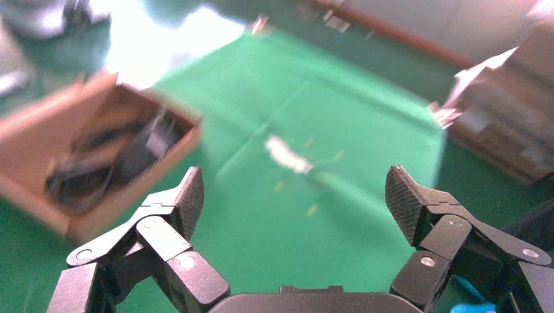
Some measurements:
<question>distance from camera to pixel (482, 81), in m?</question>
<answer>1.53</answer>
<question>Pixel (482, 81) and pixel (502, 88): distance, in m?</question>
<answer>0.10</answer>
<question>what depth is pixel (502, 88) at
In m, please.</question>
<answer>1.49</answer>
